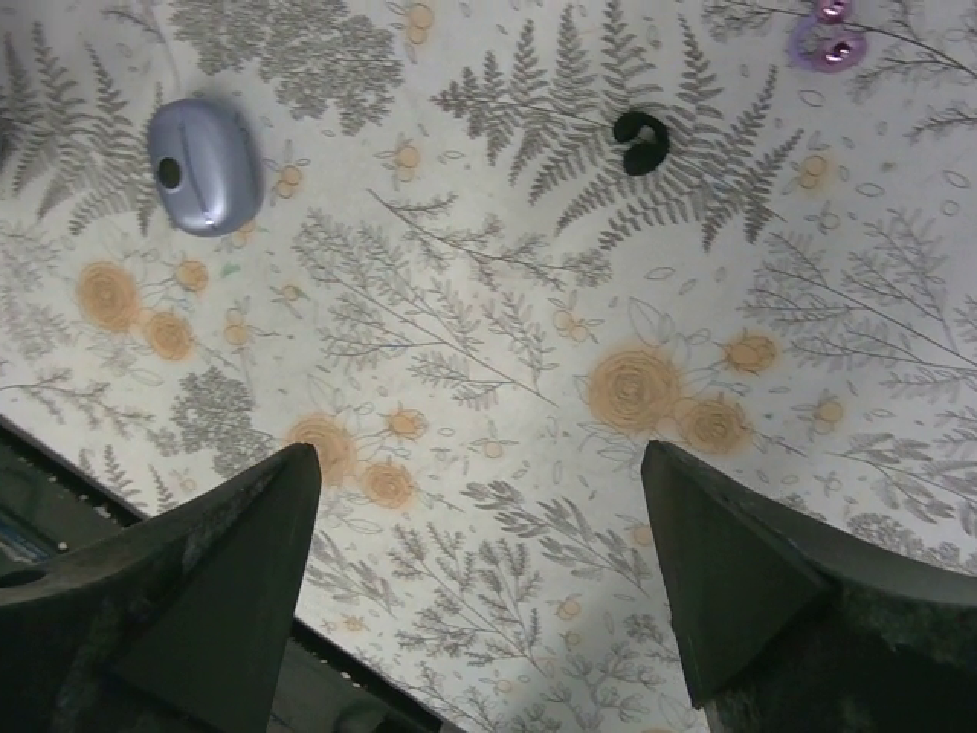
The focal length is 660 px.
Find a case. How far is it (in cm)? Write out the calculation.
Pixel: (202, 165)
Opposite edges: (188, 97), (222, 234)
Size in the image = sqrt((222 - 188)**2 + (234 - 97)**2) = 141 px
True size ~ 6.2 cm
Distance = focal length * true size / size in the image = 660 * 6.2 / 141 = 29.0 cm
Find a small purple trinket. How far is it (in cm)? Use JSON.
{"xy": [831, 38], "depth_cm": 26.0}
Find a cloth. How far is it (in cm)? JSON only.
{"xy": [475, 451], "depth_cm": 34.4}
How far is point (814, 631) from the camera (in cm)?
7.3
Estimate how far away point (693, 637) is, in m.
0.115
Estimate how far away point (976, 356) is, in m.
0.281
